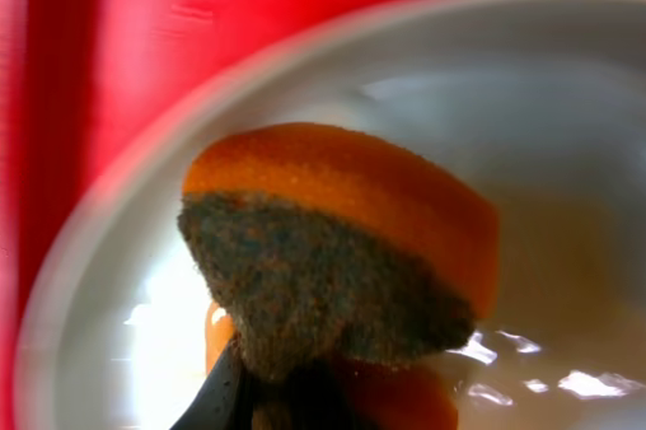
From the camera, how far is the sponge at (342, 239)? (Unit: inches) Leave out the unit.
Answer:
3.2
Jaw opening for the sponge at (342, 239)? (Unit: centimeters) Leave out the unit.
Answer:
6.6
